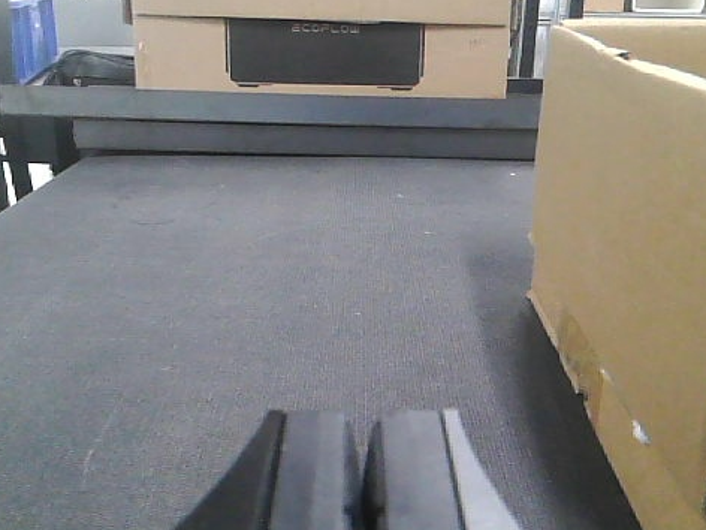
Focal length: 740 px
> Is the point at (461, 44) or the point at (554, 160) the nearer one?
point at (554, 160)
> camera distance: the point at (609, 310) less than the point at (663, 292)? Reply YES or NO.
NO
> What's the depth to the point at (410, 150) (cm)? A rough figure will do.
95
